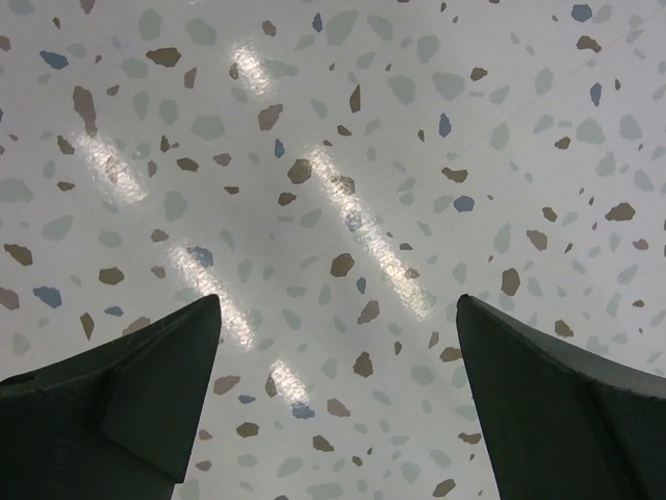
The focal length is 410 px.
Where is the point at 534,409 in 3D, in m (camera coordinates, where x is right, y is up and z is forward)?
(0.043, -0.034, 0.091)

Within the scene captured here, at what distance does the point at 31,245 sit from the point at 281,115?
0.601ft

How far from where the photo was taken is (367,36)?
270 millimetres

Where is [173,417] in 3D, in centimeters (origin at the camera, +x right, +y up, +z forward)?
(-4.4, -4.2, 10.7)

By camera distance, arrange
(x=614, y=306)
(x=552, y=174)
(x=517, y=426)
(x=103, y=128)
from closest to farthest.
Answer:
(x=517, y=426), (x=103, y=128), (x=552, y=174), (x=614, y=306)

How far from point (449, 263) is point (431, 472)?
170mm

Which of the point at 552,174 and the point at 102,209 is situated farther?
the point at 552,174

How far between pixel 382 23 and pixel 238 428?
0.301m

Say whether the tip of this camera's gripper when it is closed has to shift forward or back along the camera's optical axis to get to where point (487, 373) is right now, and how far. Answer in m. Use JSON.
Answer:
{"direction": "back", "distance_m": 0.031}

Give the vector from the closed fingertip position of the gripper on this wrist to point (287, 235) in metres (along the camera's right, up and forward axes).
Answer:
(-0.036, 0.032, 0.134)

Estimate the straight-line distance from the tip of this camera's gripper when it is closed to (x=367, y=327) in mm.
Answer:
156

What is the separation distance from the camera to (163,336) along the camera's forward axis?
0.102 m

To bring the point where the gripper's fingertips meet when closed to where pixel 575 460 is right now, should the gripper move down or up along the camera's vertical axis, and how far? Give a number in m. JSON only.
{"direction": "down", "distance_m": 0.020}

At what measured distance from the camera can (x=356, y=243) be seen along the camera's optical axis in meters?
0.290

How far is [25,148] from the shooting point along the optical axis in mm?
254

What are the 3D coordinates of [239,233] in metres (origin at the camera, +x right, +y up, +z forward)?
(-0.069, 0.015, 0.279)

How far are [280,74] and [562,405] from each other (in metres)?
0.253

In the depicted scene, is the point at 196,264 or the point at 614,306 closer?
the point at 196,264

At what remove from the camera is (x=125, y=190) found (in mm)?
265

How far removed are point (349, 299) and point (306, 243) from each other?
0.167ft

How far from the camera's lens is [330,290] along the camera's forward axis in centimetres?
29.3

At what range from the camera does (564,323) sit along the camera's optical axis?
32.1 cm

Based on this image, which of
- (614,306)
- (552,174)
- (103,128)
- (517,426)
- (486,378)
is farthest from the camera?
(614,306)

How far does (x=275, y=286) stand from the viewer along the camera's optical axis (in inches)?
11.32

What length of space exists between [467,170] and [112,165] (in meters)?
0.240

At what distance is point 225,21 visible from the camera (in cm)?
25.8
